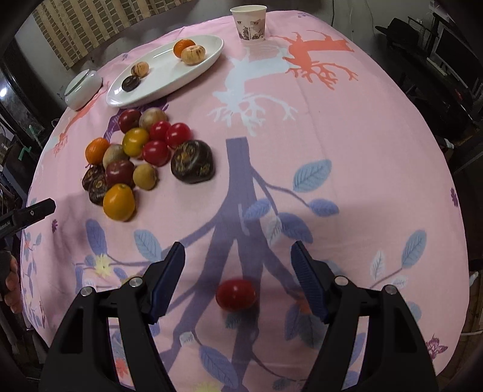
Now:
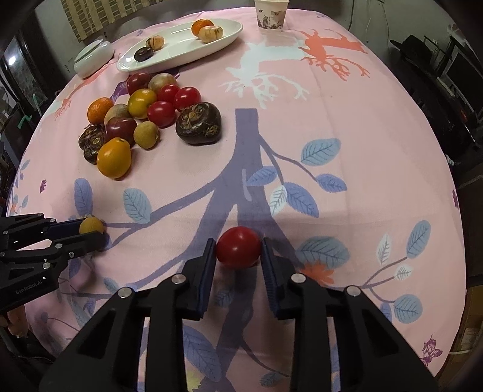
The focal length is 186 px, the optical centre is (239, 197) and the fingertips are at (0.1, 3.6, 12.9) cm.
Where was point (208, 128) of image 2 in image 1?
[201, 168]
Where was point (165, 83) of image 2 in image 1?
[155, 120]
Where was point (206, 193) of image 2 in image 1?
[208, 231]
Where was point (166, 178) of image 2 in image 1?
[170, 218]
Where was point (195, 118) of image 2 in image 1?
[187, 160]
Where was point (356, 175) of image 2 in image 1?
[349, 195]
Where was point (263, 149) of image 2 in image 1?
[255, 181]
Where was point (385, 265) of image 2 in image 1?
[380, 279]
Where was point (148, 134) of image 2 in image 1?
[147, 177]
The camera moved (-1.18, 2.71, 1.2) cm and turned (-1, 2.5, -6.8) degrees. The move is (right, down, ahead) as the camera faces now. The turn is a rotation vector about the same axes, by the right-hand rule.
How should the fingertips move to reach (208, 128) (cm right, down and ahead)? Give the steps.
In image 1: (201, 168)
Lens distortion: too large to triangulate
Depth by eye: about 15.8 cm
Right of the camera: about -2.8 cm
Down from the camera: about -6.2 cm
From the fingertips = (right, down, depth) - fingertips = (-2.8, -6.2, 15.8) - (0.1, 3.6, 12.9) = (-2.9, -9.8, 2.9) cm
Between the fingers? no
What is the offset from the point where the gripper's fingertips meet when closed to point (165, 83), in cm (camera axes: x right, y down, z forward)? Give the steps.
In image 1: (155, 120)
Lens distortion: too large to triangulate
Depth by eye: about 19.0 cm
Right of the camera: about -9.3 cm
Down from the camera: about -14.4 cm
From the fingertips = (right, down, depth) - fingertips = (-9.3, -14.4, 19.0) - (0.1, 3.6, 12.9) = (-9.4, -18.0, 6.1) cm
Between the fingers? no
